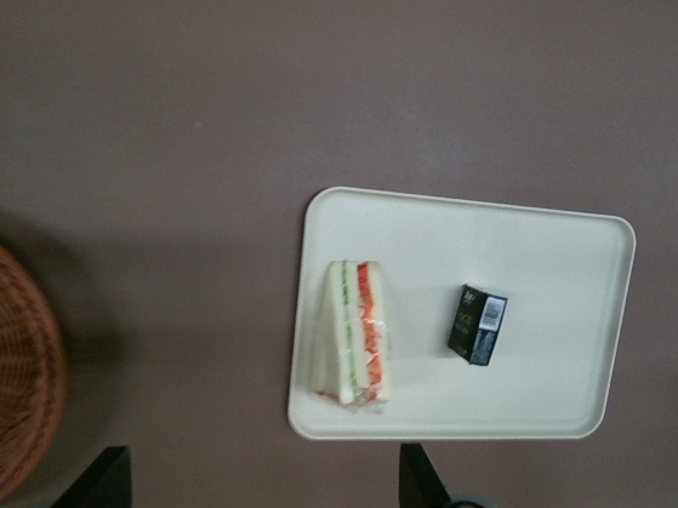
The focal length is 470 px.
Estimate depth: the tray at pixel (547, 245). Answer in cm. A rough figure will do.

52cm.

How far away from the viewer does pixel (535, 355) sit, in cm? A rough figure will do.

54cm.

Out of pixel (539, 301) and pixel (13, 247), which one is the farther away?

Pixel (539, 301).

